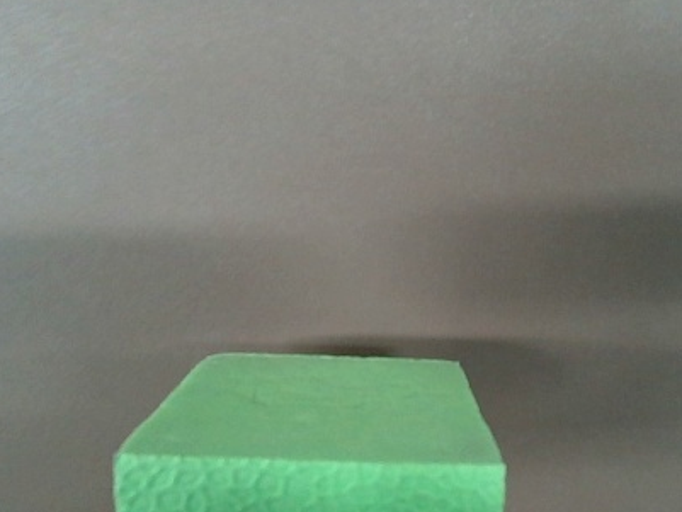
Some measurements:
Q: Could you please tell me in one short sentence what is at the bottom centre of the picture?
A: It is a green, block-like piece with a bumpy front face.
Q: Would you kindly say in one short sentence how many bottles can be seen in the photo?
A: There are no bottles in the photo.
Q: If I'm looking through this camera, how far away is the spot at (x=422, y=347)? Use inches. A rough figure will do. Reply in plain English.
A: Estimated at 8 inches.
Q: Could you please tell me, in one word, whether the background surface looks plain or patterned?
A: Plain
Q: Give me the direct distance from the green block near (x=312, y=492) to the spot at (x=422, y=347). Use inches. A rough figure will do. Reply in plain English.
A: About 4 inches, straight-line.
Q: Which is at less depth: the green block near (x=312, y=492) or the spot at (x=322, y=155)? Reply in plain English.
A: The green block near (x=312, y=492), I think.
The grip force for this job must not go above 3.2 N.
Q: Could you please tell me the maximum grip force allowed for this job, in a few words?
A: 3.2 N
